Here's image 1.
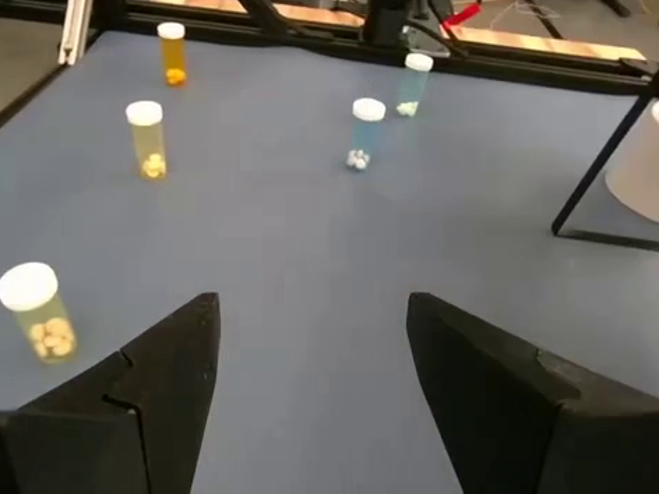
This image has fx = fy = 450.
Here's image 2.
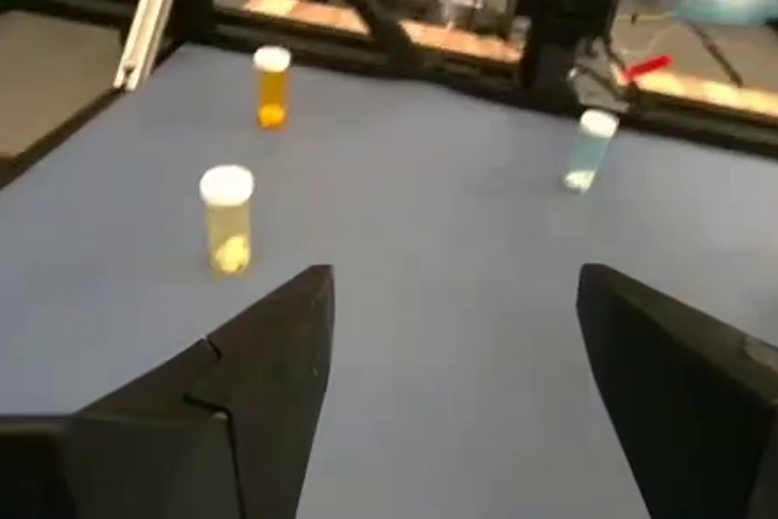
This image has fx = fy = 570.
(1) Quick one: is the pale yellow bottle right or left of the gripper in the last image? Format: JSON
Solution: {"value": "left"}
